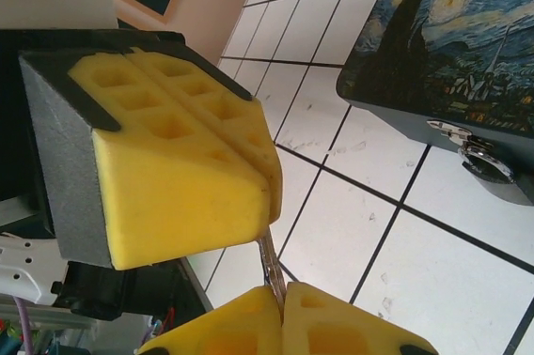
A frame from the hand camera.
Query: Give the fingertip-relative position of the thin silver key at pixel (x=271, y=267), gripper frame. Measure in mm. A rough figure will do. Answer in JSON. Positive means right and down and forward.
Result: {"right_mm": -2, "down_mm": -7, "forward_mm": 6}
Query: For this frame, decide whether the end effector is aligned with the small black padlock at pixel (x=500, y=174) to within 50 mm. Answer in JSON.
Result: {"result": false}
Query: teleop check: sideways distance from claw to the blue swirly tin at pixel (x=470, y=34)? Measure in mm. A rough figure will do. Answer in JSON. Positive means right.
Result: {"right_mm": 89}
